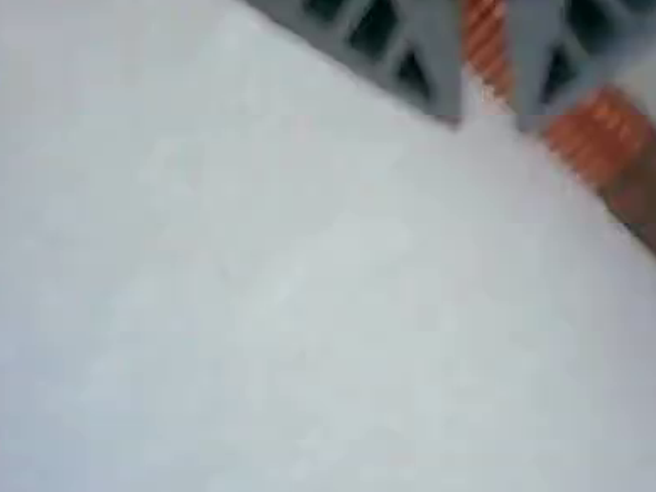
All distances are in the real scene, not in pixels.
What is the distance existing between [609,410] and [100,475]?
111 millimetres

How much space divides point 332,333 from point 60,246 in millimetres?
65

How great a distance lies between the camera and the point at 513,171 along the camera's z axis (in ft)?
0.64

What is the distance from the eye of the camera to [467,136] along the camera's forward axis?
196mm

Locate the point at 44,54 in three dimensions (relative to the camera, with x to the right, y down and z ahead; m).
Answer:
(-0.070, -0.048, 0.186)

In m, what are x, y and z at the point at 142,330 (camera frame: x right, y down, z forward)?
(-0.041, 0.019, 0.167)

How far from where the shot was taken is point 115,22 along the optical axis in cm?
19.2

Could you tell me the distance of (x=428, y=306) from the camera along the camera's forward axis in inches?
7.05

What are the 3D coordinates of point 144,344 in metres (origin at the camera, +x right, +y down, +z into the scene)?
(-0.040, 0.022, 0.166)

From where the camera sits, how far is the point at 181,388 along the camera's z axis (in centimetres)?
16.4

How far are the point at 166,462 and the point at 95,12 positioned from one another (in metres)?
0.11

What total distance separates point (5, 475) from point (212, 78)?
104 millimetres

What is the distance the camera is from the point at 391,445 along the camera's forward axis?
16.7cm

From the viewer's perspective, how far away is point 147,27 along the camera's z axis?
0.633ft

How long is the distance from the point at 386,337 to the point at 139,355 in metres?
0.06

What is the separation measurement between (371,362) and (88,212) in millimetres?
73

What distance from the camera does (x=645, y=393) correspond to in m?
0.18

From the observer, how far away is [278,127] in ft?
0.62
